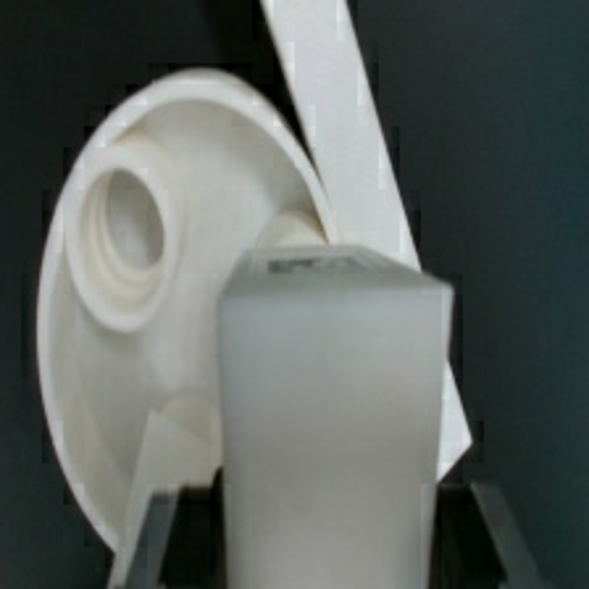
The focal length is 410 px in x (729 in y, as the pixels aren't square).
**Question:** Compute the norm of the vector from the round white seat at 132,369 to the round socket at 127,224. In centimetres, please. Format: JSON
**Answer:** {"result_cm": 3}

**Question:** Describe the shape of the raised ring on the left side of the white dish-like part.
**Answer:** It is a round ring with a hollow centre.

**Question:** Need depth of the spot at pixel 500,290 from the camera. In centimetres, please. Format: JSON
**Answer:** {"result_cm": 18}

**Question:** What's the z-distance of the round socket at 127,224 from the camera in centimetres? Format: JSON
**Answer:** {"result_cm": 15}

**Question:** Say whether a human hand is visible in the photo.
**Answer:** No, there is no human hand in view.

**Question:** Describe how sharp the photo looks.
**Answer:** The photo is soft and slightly blurry, with visible compression artifacts.

**Question:** Depth of the spot at pixel 180,453 from the viewer in centimetres? Format: JSON
**Answer:** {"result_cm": 13}

